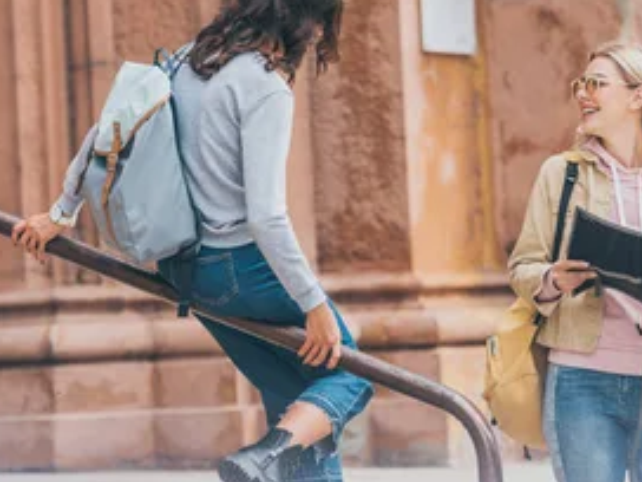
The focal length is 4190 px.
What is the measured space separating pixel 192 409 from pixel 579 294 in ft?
21.4

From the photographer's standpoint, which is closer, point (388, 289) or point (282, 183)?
point (282, 183)

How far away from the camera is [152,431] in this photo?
1600 centimetres

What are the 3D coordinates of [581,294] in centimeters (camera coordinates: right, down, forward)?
(60, 12, 956)

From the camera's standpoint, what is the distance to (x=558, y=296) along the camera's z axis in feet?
31.2

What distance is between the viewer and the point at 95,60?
16.2 m

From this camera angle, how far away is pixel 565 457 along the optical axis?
9.62 m

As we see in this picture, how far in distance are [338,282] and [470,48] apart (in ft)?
3.52

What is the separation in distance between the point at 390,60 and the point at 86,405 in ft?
5.79

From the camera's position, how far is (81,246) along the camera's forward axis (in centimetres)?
995

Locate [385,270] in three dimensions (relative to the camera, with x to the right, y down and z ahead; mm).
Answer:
(249, 113, 16060)

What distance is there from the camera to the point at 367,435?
15.8 metres

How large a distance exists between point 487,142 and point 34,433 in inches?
83.8

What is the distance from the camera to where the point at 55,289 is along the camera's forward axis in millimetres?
16289

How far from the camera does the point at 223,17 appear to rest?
32.1ft

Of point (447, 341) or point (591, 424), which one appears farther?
point (447, 341)

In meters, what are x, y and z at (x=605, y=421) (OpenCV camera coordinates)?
(0.65, 0.41, 9.57)

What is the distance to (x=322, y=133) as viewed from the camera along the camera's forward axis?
1611cm

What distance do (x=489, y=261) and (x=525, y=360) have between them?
22.3 ft

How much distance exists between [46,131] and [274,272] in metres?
6.76
